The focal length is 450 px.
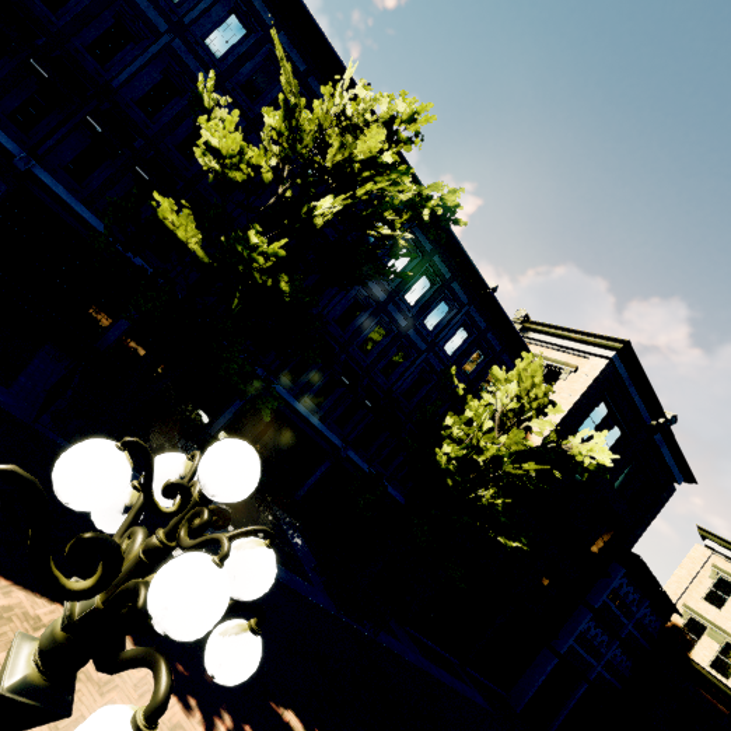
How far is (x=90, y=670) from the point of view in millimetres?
5326

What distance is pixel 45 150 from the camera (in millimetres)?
12432

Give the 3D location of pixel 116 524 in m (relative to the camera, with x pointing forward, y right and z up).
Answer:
(2.12, -1.21, -0.77)

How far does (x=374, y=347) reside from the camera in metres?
19.5

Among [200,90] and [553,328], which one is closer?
[200,90]

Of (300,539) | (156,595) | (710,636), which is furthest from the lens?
(710,636)

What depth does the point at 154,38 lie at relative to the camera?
13.1m

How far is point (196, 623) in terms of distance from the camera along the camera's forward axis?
1.30 m

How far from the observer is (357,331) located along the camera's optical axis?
18.8 meters

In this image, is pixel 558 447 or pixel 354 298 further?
pixel 354 298

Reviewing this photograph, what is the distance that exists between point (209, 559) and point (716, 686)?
34.7 m

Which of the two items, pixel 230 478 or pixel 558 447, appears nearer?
pixel 230 478

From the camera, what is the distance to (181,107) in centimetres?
1393

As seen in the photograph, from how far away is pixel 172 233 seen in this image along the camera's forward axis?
842 cm

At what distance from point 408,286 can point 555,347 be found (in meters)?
8.26

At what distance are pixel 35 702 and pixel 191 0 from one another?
1776cm

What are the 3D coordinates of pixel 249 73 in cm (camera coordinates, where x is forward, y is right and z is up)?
(1460, -390, 983)

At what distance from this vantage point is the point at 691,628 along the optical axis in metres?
27.7

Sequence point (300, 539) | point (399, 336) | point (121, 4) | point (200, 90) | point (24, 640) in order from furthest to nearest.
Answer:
point (399, 336) > point (300, 539) > point (121, 4) > point (200, 90) > point (24, 640)

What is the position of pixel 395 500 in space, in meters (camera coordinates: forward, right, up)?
(21.86, 1.39, -6.47)

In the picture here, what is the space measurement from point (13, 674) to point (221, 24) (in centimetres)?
1762

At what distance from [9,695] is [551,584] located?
25.7 meters

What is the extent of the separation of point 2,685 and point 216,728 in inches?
245
